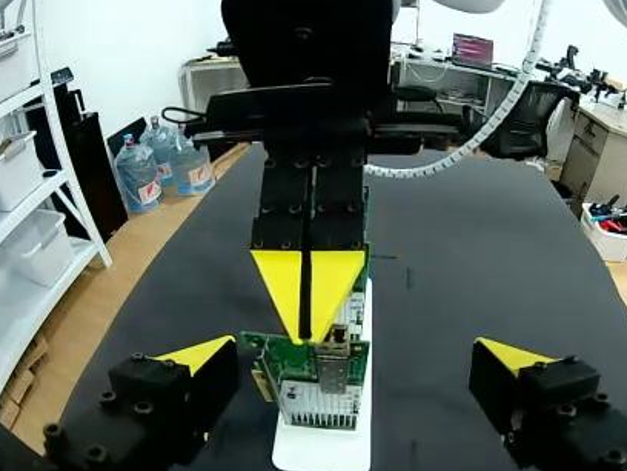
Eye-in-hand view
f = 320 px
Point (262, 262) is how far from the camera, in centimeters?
12.7 centimeters
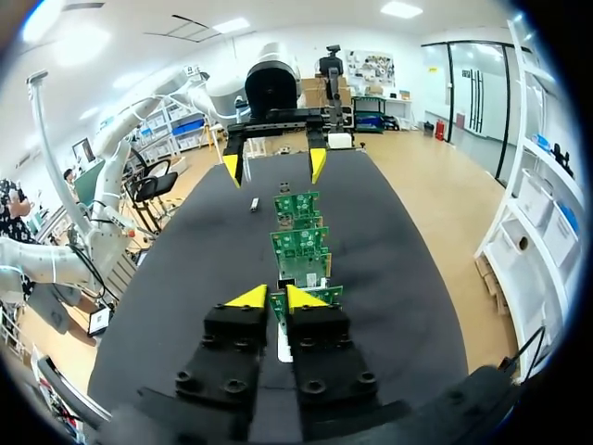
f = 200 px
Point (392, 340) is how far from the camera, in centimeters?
20.8 centimeters
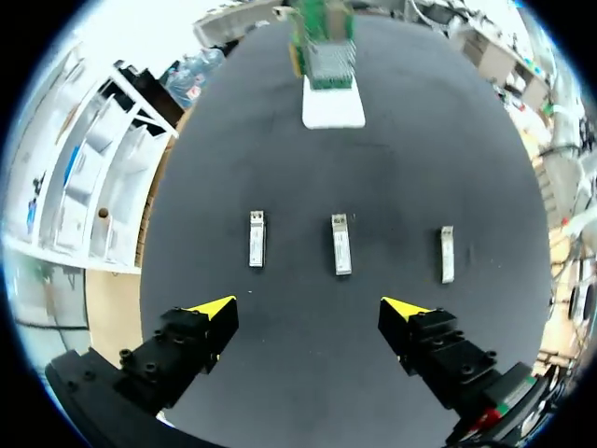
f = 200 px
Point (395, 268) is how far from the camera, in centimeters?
17.6 centimeters
